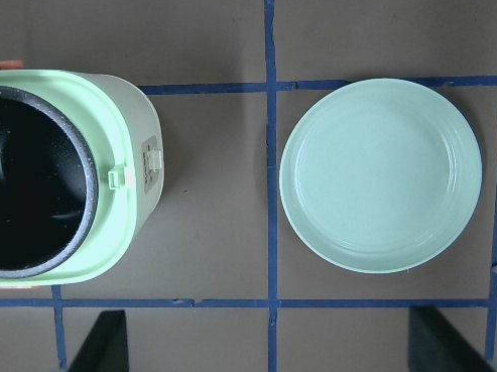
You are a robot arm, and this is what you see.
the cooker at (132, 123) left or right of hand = left
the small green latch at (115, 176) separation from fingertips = 19.5 centimetres
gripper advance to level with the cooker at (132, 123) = 20.9 centimetres
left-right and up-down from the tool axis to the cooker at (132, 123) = left: 8.8 centimetres / up: 5.9 centimetres
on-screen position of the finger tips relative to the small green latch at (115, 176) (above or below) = below
